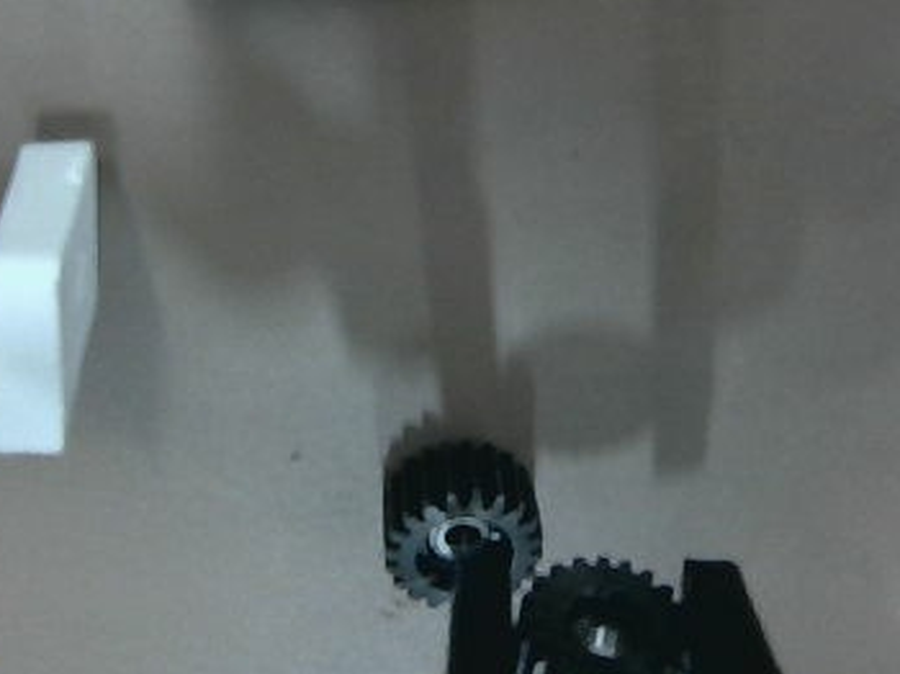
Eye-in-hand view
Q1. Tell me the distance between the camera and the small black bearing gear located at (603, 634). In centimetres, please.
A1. Estimated at 14.5 centimetres.

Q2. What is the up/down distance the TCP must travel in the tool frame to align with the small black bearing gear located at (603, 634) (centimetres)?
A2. The small black bearing gear located at (603, 634) is 0.8 centimetres up.

